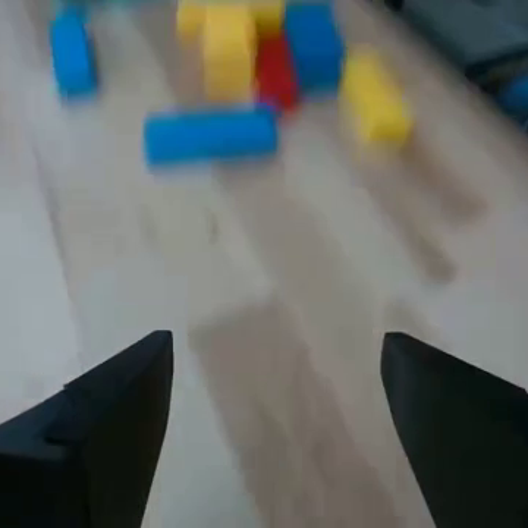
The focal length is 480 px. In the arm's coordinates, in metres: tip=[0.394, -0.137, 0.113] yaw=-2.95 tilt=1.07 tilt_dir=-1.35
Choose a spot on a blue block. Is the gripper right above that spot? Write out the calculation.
Blue block: at (211, 132)
Where the gripper would land: (274, 481)
Offset right in the picture ~ -0.027 m
Offset up in the picture ~ 0.175 m
Picture right, in the arm's axes = (cos(yaw), sin(yaw)) = (cos(-2.95), sin(-2.95)) = (-0.982, -0.190)
Picture up, in the arm's axes = (-sin(yaw), cos(yaw)) = (0.190, -0.982)
Move = offset right * picture right + offset up * picture up = -0.027 * (-0.982, -0.190) + 0.175 * (0.190, -0.982) = (0.060, -0.167) m
Target = tip + move = (0.394, -0.137) + (0.060, -0.167) = (0.454, -0.304) m
Distance to move = sqrt(0.060**2 + (-0.167)**2) = 0.177 m
Lined up (within 0.02 m)? 0.177 >= 0.02, so no
